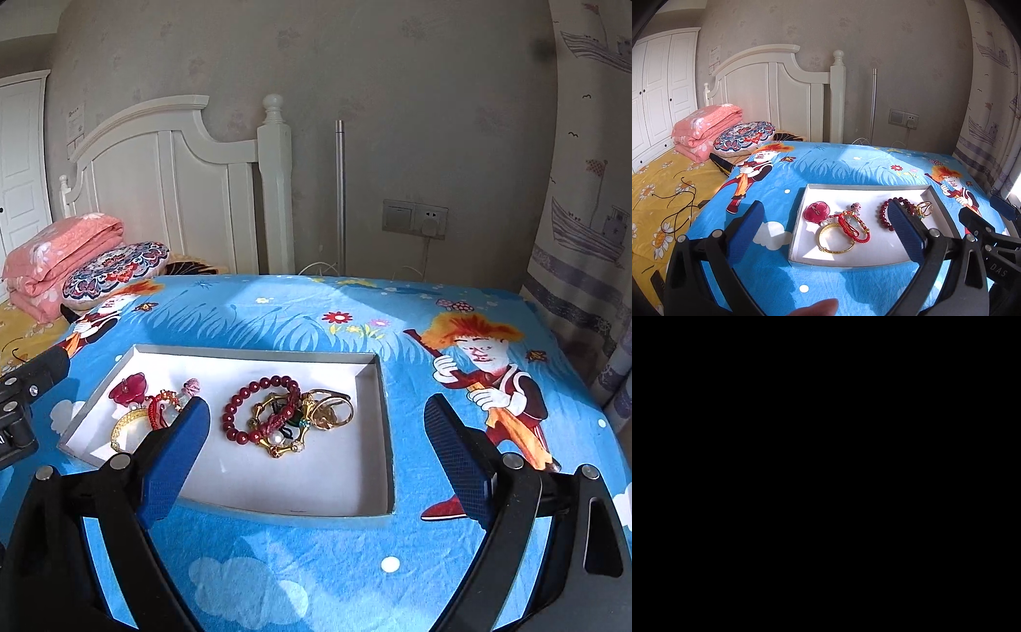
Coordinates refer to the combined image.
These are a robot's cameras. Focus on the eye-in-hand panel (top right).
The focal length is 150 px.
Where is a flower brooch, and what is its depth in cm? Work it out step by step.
Position in the image: (817, 210)
Edge pixels: (809, 205), (824, 220)
Size in the image = √((824 - 809)² + (220 - 205)²) = 21 px
Physical size ≈ 3.7 cm
Distance = focal length · physical size / size in the image = 150 · 3.7 / 21 = 26.4 cm
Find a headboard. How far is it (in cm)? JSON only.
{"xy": [767, 88], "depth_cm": 89.2}
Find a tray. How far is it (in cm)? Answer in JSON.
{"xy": [801, 209], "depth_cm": 25.6}
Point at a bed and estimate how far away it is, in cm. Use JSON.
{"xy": [826, 165], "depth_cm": 42.6}
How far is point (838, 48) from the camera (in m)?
0.68
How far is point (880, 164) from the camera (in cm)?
43.1
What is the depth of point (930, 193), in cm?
28.6
